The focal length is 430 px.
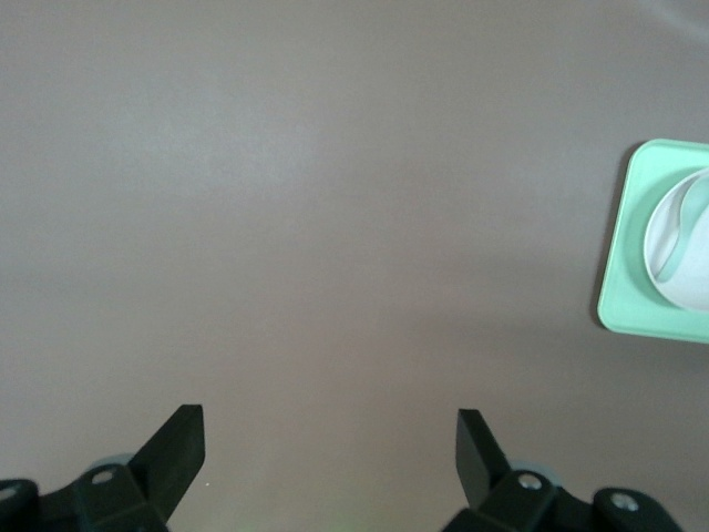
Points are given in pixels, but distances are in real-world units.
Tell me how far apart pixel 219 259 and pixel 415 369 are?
0.325 metres

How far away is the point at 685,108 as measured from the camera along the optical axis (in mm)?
565

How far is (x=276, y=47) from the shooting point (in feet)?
1.858

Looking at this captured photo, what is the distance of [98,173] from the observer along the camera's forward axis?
597mm

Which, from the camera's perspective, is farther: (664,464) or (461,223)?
(664,464)

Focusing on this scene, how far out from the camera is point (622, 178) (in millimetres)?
581

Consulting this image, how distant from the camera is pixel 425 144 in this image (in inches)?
22.86

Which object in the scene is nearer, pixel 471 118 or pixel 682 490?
pixel 471 118

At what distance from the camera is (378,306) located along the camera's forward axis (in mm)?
617

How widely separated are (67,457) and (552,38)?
933 millimetres

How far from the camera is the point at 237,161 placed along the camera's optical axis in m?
0.590

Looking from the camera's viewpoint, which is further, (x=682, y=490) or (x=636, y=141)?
(x=682, y=490)

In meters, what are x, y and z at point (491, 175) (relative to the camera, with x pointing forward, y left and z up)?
(0.585, -0.182, 0.130)

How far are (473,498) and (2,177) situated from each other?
2.434 ft

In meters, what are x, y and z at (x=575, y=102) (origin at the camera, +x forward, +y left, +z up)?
(0.567, -0.290, 0.224)

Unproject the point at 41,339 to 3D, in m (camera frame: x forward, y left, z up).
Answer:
(0.637, 0.474, -0.103)

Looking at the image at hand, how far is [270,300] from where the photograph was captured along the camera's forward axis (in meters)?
0.620

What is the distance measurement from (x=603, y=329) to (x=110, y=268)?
0.717m

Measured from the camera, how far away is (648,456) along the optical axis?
64.1cm

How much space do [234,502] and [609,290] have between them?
64.8 cm

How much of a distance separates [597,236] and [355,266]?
0.340 meters
